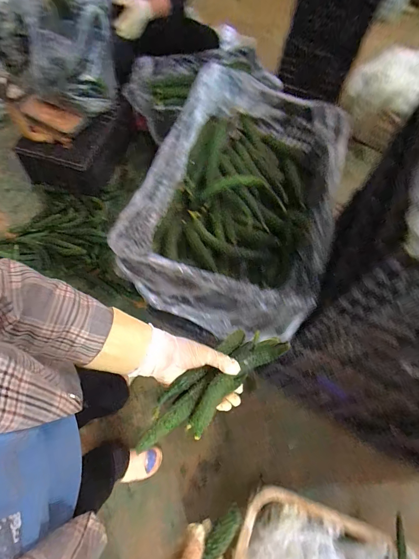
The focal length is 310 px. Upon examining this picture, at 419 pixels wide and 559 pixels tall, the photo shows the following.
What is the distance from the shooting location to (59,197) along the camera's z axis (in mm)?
1560

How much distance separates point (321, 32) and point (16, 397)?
1.954 m

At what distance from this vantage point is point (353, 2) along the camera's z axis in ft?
4.709

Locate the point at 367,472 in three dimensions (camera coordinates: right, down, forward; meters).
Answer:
(0.569, 0.693, 1.109)

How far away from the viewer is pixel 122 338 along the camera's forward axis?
394 mm

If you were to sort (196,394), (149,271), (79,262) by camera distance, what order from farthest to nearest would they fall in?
1. (79,262)
2. (149,271)
3. (196,394)

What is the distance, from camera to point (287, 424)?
3.922 feet

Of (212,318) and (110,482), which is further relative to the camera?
(110,482)

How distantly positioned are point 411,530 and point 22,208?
2063mm

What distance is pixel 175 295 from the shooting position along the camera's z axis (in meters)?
0.676

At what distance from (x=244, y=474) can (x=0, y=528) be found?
1.151 m

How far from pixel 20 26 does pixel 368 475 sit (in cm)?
280.0

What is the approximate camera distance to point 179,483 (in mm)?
1104

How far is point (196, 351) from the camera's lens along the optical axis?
0.433m

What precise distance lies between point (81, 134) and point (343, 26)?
1.380 meters

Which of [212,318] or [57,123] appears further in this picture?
[57,123]

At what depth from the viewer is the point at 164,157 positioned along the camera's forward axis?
0.677m

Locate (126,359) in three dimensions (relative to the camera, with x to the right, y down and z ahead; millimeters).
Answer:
(-107, 103, 400)

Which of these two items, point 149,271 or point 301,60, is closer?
point 149,271

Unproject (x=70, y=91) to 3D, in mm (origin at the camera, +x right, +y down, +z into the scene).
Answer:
(-615, -828, 1362)

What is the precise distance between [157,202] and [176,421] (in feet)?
1.549

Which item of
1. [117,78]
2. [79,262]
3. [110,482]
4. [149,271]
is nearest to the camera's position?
[149,271]

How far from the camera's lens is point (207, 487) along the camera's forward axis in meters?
1.123
